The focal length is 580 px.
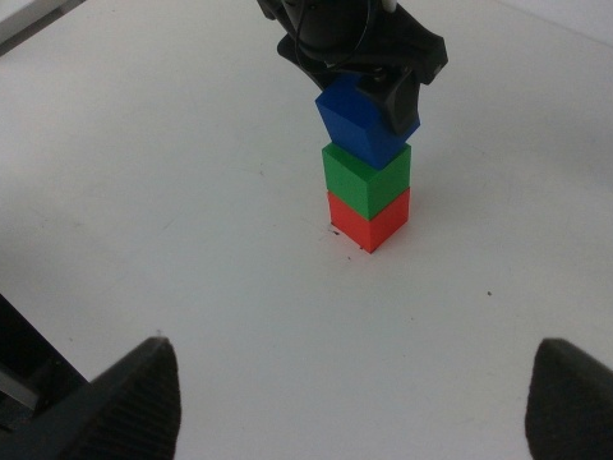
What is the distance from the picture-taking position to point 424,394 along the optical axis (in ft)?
1.425

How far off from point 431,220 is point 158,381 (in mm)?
433

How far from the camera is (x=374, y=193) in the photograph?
0.440 meters

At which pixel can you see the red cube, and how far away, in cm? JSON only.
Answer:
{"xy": [367, 225], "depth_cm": 47.1}

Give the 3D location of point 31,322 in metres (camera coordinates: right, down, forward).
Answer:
(-0.237, 0.080, 0.506)

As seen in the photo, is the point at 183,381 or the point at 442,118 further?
the point at 442,118

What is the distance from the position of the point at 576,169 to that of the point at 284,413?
341 millimetres

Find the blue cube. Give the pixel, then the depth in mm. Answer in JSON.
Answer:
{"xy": [367, 122], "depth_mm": 381}

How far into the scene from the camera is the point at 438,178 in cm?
53.8

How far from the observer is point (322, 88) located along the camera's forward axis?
40.6cm

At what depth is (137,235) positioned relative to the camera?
543mm

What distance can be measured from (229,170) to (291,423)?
0.254 metres

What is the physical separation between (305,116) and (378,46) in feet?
0.887

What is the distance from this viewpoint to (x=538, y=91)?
1.914ft

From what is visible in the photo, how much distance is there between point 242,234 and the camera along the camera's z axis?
0.530 metres

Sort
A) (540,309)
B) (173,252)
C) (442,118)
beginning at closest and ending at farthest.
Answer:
(540,309)
(173,252)
(442,118)

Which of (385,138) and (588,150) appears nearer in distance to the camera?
(385,138)

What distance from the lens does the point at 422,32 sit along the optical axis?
0.325 meters

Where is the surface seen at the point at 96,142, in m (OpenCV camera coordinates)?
(-0.219, -0.091, 0.612)

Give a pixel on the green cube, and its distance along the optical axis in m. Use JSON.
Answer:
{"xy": [367, 178], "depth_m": 0.423}
